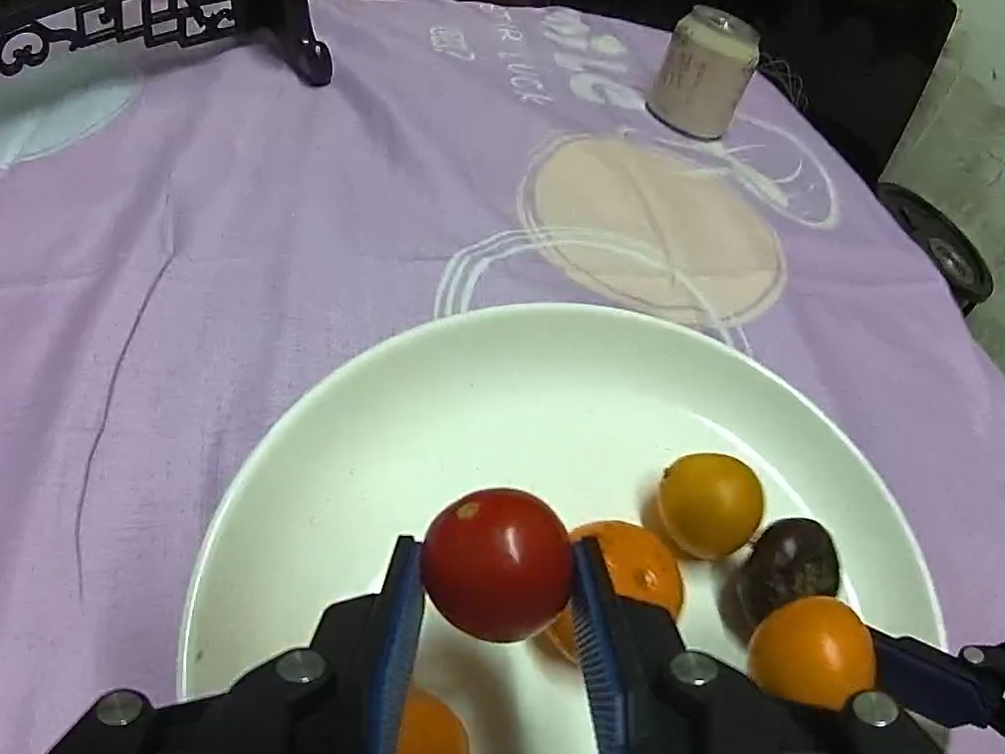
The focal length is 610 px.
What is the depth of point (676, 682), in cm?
7.5
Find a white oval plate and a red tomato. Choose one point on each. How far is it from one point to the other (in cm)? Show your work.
White oval plate: pixel (463, 395), depth ≈ 21.2 cm
Red tomato: pixel (496, 553), depth ≈ 11.0 cm
Gap in the image plane ≈ 3.1 cm
Depth gap = 21.2 − 11.0 = 10.2 cm
Distance = √(gap in the image plane² + depth gap²) = √(3.1² + 10.2²) = 10.7 cm
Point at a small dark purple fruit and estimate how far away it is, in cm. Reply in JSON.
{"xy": [790, 562], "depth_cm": 18.1}
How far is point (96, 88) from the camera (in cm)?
31.6
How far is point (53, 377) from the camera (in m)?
0.20
